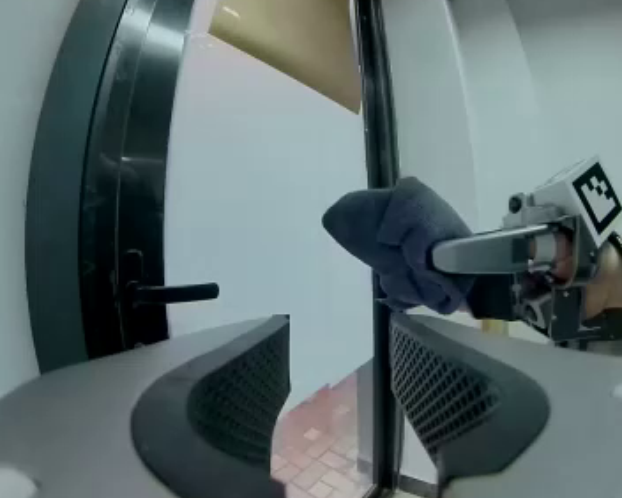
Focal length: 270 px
(1) Please determine whether pixel (x=432, y=159) is closer to the camera than the cloth at pixel (x=398, y=233).
A: No B: Yes
Solution: A
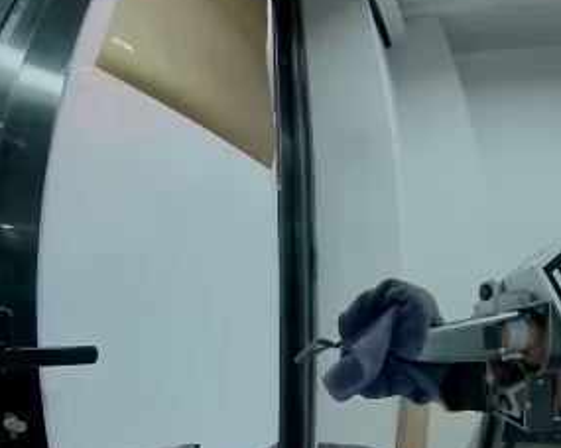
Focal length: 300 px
(2) Please determine whether the cloth at pixel (x=386, y=338) is closer to the camera than the handle at pixel (x=46, y=356).
A: No B: Yes
Solution: B
